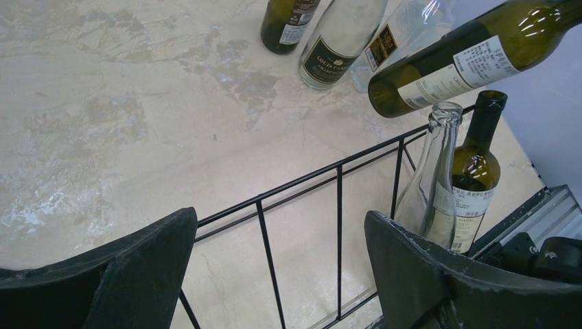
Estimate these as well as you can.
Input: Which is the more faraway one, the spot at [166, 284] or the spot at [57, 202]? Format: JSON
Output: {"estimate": "spot at [57, 202]"}
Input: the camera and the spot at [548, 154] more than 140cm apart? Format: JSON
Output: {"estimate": false}
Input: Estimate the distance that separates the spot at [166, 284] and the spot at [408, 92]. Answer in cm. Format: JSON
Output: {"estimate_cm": 37.3}
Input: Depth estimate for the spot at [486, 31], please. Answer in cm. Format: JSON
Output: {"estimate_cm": 30.1}
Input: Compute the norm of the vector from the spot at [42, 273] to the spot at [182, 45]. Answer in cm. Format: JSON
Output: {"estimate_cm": 49.4}
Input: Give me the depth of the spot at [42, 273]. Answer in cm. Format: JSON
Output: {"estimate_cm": 7.0}
